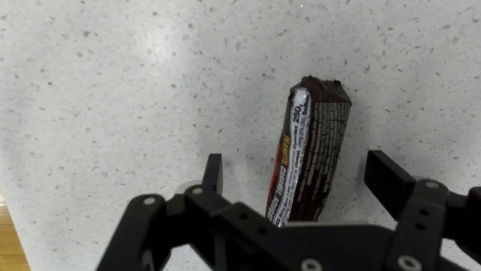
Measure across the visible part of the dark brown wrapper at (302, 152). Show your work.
Physical size: about 3.4 cm
Edges: (278, 147), (337, 159)
Apparent size = sqrt((337 - 278)^2 + (159 - 147)^2) = 60 px
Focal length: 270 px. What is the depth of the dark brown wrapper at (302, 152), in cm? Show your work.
Distance = focal length * physical size / apparent size = 270 * 3.4 / 60 = 15.3 cm
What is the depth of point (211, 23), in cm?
14.5
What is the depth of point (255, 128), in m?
0.168
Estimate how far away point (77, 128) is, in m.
0.165
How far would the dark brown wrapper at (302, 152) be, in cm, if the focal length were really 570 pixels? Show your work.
Distance = focal length * physical size / apparent size = 570 * 3.4 / 60 = 32.3 cm
